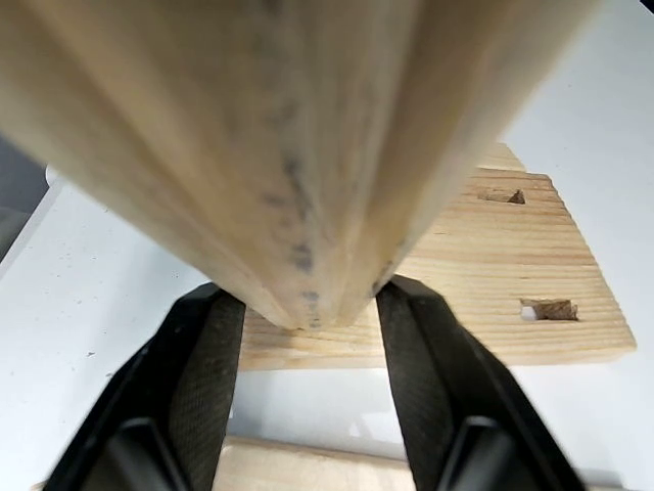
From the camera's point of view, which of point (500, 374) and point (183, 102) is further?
point (500, 374)

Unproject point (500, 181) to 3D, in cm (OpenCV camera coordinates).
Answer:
(11.1, -5.0, 19.3)

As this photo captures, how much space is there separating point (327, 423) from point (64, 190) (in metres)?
0.22

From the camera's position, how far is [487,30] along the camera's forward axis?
0.03m

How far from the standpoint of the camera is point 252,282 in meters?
0.07

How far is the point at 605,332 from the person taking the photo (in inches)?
5.71

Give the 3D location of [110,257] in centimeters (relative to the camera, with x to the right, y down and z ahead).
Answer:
(-12.2, -0.3, 17.9)

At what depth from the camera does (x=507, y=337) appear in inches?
5.47

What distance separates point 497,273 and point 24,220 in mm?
277

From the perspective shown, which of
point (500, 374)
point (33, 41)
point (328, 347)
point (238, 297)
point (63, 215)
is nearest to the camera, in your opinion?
point (33, 41)

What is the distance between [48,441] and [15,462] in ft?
0.05

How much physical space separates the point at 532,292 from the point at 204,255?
0.511ft

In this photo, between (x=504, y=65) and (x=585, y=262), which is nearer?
(x=504, y=65)

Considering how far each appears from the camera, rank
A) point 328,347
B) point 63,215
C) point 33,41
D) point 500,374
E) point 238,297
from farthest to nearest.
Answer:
point 63,215 → point 328,347 → point 238,297 → point 500,374 → point 33,41

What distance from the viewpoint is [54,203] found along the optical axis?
197mm

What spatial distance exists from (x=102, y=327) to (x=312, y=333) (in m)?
0.11

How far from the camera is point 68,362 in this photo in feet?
0.49

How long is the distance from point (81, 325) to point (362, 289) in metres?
0.16

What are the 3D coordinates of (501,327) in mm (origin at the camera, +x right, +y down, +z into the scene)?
(81, 29, 141)

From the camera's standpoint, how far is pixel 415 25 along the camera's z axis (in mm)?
34

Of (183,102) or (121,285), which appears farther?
(121,285)

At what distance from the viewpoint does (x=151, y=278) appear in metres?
0.17

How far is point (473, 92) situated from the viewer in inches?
1.58
